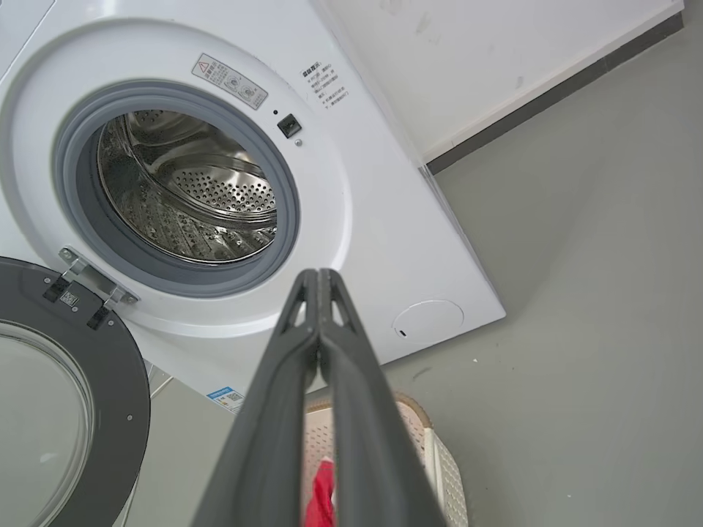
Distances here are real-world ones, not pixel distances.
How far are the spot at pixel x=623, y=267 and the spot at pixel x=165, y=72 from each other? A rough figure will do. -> Approx. 71 centimeters
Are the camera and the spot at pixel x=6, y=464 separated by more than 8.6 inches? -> Yes
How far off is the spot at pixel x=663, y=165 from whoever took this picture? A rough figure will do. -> Approx. 69 centimeters
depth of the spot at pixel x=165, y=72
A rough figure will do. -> Approx. 38 centimeters
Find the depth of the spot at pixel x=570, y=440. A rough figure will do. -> Approx. 50 centimeters
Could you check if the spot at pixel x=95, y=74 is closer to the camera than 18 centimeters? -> No
